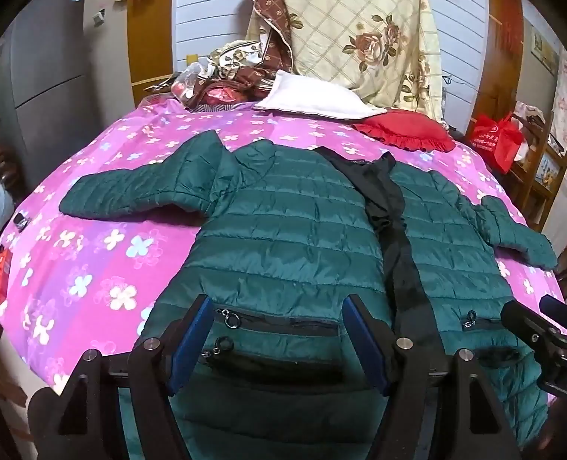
Is distance camera to the point at (146, 352) smaller than 4 cm? Reply YES or NO. NO
How far from the camera would you say the point at (342, 254) is? ~23.8 cm
Looking at this photo, is the point at (372, 70) or the point at (163, 120) farther from where the picture was taken? the point at (372, 70)
What's the distance to the point at (222, 164) from the camera position? ~31.2 cm
Distance of the point at (323, 96) from the lens? ~68.6 cm
